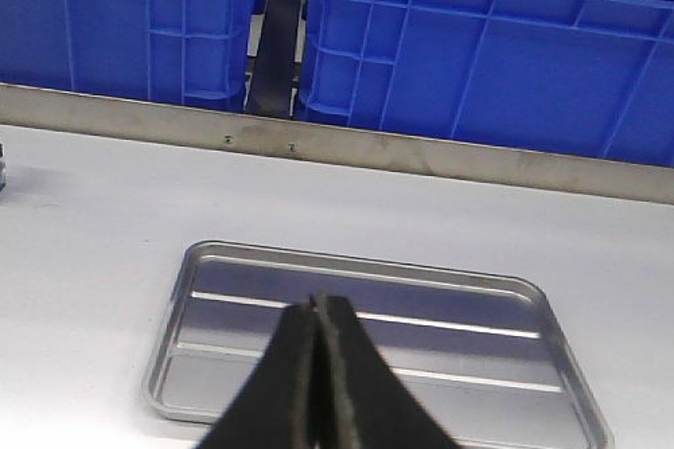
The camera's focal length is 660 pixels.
Could you tell me how far to the left or right the tray seen at column 472, row 340 is from the fingers?
A. right 9.6 centimetres
B. left 9.6 centimetres
A
find the forward offset of the tray seen at column 472, row 340 from the fingertips along the tool axis
A. 24.0 centimetres
B. 40.1 centimetres
C. 111.9 centimetres
D. 67.0 centimetres
A
